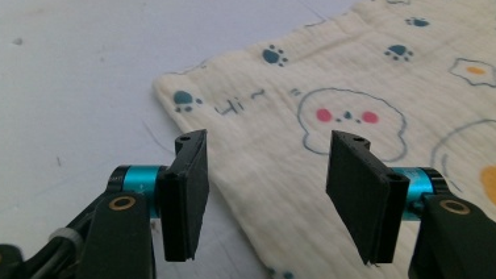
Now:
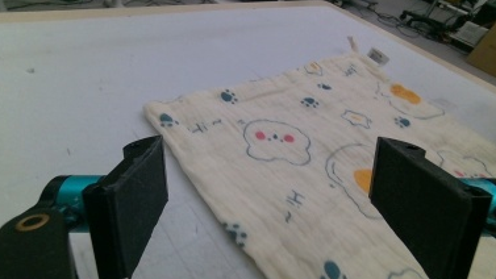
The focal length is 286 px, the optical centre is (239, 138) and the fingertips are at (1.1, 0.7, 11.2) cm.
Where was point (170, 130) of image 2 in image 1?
[189, 116]
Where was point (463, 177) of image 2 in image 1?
out of view
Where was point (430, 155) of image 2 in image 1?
out of view
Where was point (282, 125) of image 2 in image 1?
[358, 96]
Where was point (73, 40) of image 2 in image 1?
out of view
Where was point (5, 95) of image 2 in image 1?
out of view
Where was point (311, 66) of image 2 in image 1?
out of view
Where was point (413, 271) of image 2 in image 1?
out of view
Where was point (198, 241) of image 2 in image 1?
out of view
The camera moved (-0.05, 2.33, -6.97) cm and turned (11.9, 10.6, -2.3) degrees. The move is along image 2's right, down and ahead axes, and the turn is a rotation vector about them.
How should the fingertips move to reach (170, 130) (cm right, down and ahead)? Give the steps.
Same point in image 1: (189, 116)
Lens distortion: small
With the camera's turn undone = (189, 116) rotated by (-11.9, -10.6, 2.3) degrees = (131, 173)
Parallax in y = 173 - 130 = 43 px
Pixels from centre = 173 - 138 = 35 px
Depth = (focal length * move down - pixels from centre * move ahead) / parallax = (286 * 2.33 - 35 * (-6.97)) / 43 = (666.38 - (-243.95)) / 43 = 910.33 / 43 = 21.2 cm
Right of the camera = (x - centre x) * depth / focal length = (170 - 239) * 21.2 / 286 = -5.1 cm
Down from the camera = (y - centre y) * depth / focal length = (130 - 138) * 21.2 / 286 = -0.6 cm
Offset = (right, down, depth) - fingertips = (-5.1, -0.6, 21.2) - (1.1, 0.7, 11.2) = (-6.2, -1.3, 10.0) cm
If I closed now, would that point be between the fingertips? no
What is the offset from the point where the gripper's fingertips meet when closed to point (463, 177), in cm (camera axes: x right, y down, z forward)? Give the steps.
Same point in image 1: out of view, so can't triangulate
Depth by eye ~ 25.2 cm
Right of the camera ~ 20.0 cm
Down from the camera ~ 3.5 cm
Offset = (right, down, depth) - fingertips = (20.0, 3.5, 25.2) - (1.1, 0.7, 11.2) = (18.9, 2.8, 14.0) cm
If I closed now, would that point be between the fingertips? no
